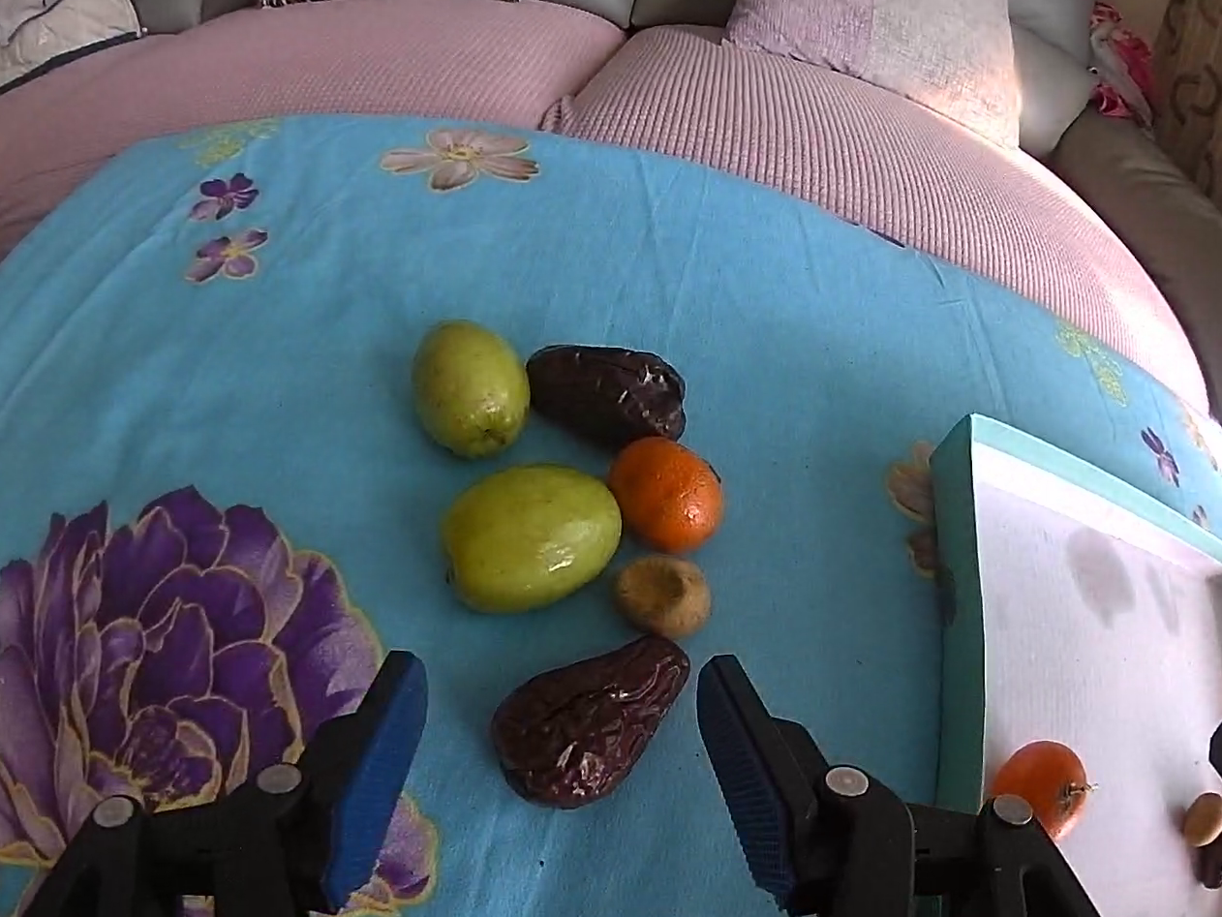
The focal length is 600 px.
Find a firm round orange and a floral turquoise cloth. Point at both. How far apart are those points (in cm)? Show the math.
Firm round orange: at (667, 491), depth ≈ 16.2 cm
Floral turquoise cloth: at (135, 534), depth ≈ 16.1 cm
Gap across the image ≈ 17.1 cm
Depth gap = 16.2 − 16.1 = 0.1 cm
Distance = √(gap across the image² + depth gap²) = √(17.1² + 0.1²) = 17.1 cm
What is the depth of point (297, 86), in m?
0.38
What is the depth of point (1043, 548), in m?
0.19
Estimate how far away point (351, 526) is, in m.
0.17
